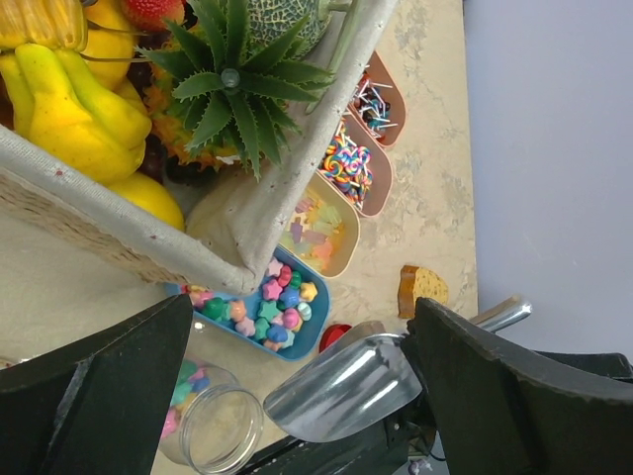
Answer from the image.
Any idea how wide the shiny metal scoop @ 361,380 is? No need to be exact. Reply in plain English.
Close to 59 mm.
Give the 3D distance separating the shiny metal scoop @ 361,380 and the blue tray @ 307,338. No need to be exact. Reply in plain English.
The distance is about 216 mm.
Which is the more faraway one, the blue tray or the pineapple @ 221,93? Reply in plain English.
Farther: the blue tray
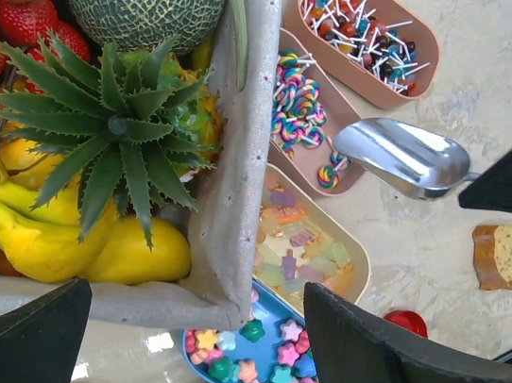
Any idea how wide the metal scoop is? No need to be exact. Reply in plain English.
Close to 53 mm.
Give the 3D distance separating the metal scoop @ 420,162 and the red disc @ 408,320. No need to be exact. Reply in plain English.
The distance is about 240 mm.
Which is the more faraway one, the metal scoop or the pink star candy @ 288,356? Reply in plain English.
Farther: the pink star candy
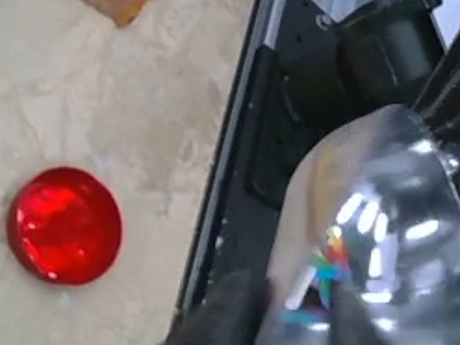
Any idea how wide the red disc is? No need to be exact. Reply in plain English.
Close to 62 mm.
